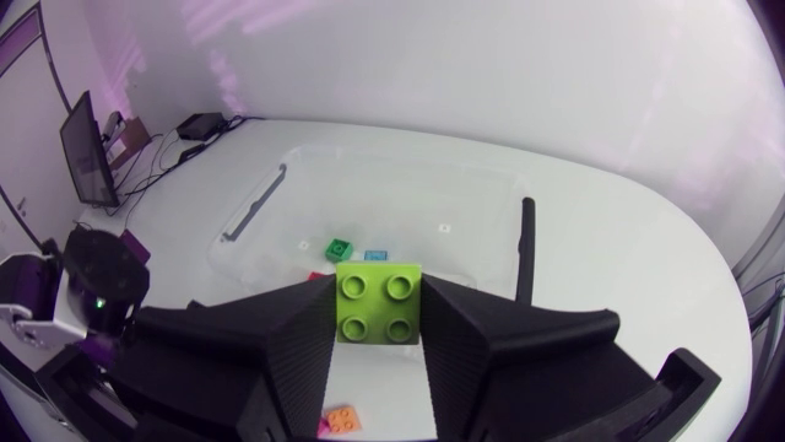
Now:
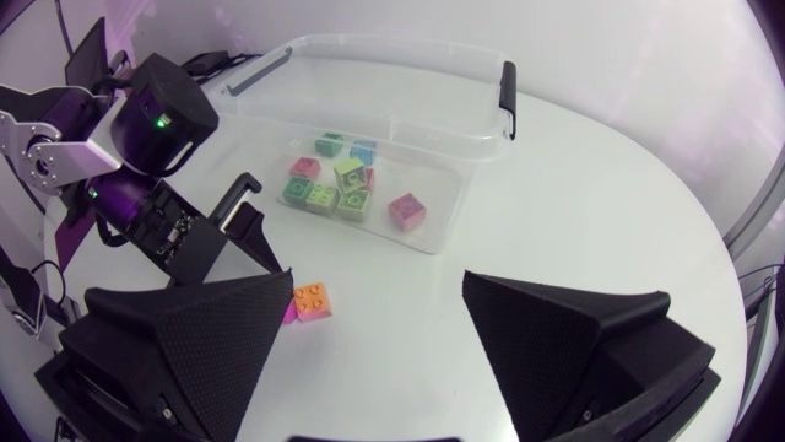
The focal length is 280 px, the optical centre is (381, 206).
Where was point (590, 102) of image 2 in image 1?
[600, 151]
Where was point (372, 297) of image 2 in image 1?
[396, 413]
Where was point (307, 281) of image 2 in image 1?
[337, 405]
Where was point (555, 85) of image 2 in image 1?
[564, 138]
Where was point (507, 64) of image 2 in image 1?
[526, 201]
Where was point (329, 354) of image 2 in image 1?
out of view
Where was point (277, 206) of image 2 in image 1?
hidden
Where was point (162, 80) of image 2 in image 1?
moved
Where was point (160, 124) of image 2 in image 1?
moved
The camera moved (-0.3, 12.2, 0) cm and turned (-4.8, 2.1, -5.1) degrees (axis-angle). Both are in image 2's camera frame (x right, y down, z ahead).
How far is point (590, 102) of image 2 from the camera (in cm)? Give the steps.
In image 1: (600, 151)
Lens distortion: too large to triangulate
Depth by eye ≈ 47.8 cm
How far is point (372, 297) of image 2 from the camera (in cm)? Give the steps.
In image 1: (396, 413)
Lens distortion: too large to triangulate
Depth by eye ≈ 27.7 cm
